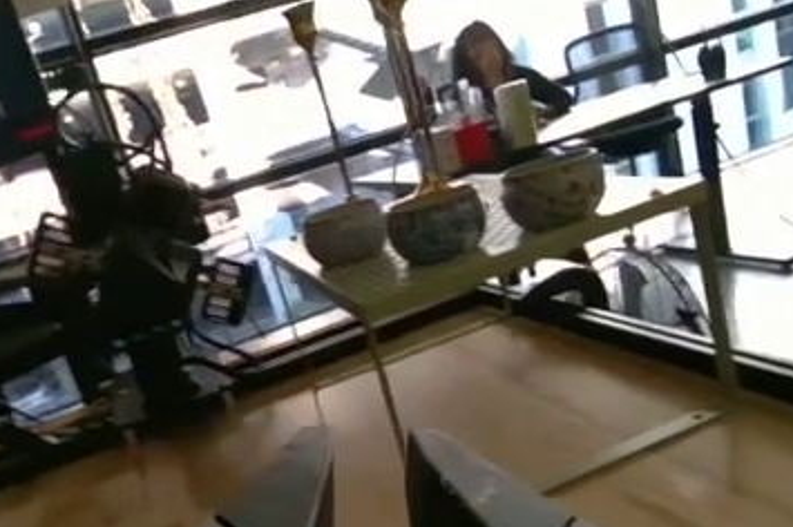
How close are the fingertips to the marbled bowl located at (438, 217), distance-wise? (Unit: metres) -> Approximately 0.344 m.
